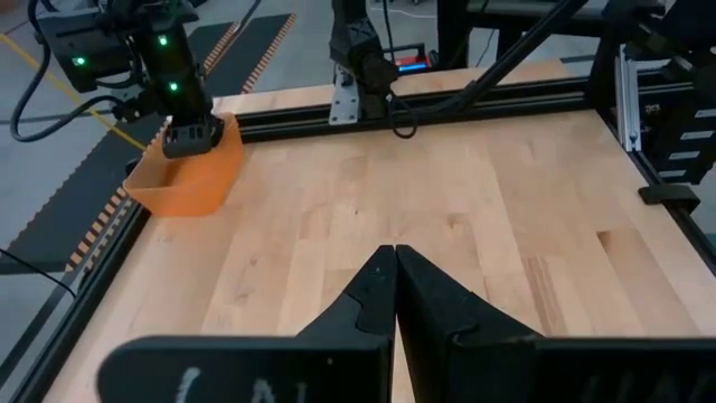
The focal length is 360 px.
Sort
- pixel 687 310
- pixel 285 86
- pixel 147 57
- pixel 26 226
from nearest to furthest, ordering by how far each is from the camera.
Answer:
pixel 687 310, pixel 147 57, pixel 26 226, pixel 285 86

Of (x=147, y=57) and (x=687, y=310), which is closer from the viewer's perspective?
(x=687, y=310)

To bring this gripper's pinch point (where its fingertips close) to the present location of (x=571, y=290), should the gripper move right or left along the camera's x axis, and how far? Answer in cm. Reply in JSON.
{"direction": "right", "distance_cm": 21.6}

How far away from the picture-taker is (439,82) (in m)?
0.707

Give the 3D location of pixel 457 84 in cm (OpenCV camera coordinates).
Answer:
(18.4, -23.0, 69.1)

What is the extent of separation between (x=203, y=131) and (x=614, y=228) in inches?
20.95

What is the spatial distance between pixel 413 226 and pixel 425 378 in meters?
0.405

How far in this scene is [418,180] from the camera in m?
0.535

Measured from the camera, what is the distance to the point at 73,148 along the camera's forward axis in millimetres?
2406

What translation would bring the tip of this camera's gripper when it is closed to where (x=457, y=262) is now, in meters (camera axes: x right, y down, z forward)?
(0.104, 0.050, 0.321)

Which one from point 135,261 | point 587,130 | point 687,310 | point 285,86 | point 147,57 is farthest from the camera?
point 285,86

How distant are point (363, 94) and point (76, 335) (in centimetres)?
52.0

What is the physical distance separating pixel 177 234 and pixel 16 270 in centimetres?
181.7

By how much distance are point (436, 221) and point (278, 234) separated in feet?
0.715

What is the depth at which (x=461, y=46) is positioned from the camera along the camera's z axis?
2.691 feet

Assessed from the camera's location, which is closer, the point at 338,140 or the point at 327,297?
the point at 327,297

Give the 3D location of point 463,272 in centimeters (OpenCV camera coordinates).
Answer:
(11.9, 7.9, 42.0)

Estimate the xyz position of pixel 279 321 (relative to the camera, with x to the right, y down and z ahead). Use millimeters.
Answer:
(-93, 133, 412)

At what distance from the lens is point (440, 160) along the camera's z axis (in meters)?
0.558

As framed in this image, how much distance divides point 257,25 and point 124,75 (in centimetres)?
350.1

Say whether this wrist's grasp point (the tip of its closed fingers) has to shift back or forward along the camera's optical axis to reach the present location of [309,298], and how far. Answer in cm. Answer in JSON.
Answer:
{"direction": "forward", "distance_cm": 31.9}

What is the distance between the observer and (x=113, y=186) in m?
2.028

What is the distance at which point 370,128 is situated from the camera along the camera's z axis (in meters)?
0.637

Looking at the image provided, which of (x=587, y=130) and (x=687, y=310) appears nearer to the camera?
(x=687, y=310)

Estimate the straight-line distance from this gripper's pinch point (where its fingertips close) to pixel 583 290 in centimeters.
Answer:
36.4

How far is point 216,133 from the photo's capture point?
53.6cm

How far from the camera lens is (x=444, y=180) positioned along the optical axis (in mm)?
527
